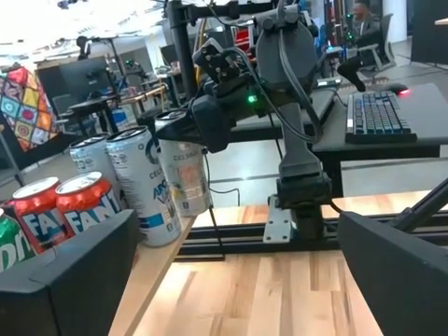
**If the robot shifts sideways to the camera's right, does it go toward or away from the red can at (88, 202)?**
away from

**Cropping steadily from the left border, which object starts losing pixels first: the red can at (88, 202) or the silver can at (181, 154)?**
the red can

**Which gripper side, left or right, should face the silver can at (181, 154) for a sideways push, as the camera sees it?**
left

